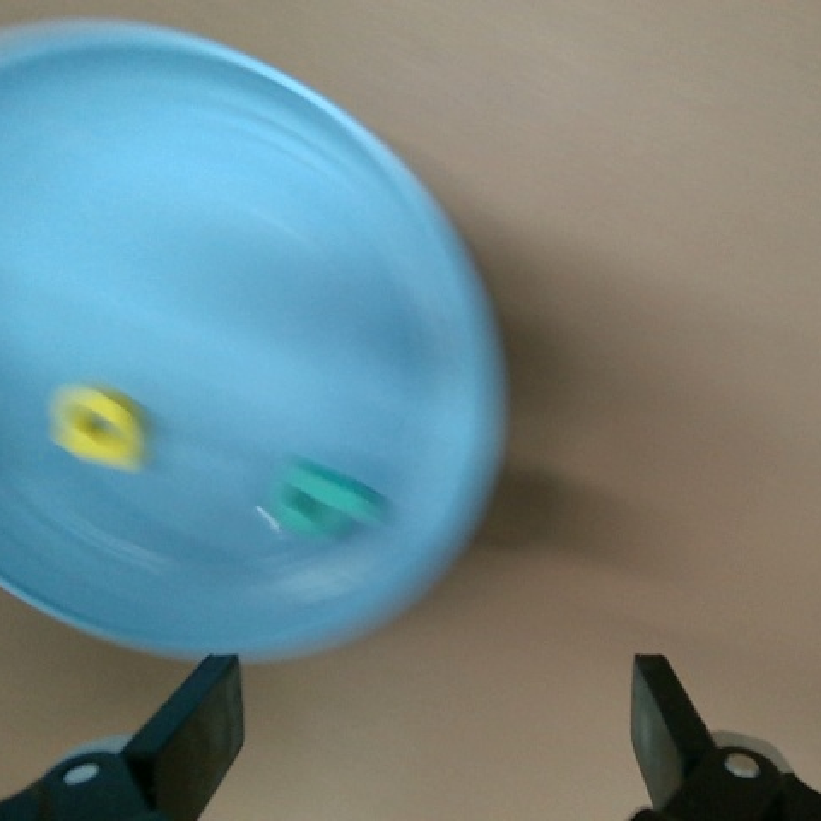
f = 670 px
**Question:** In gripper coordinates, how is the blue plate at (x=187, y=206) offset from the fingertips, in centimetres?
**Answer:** From the current fingertip position, the blue plate at (x=187, y=206) is reached by moving 8.0 cm to the left, 12.3 cm up and 4.9 cm forward.

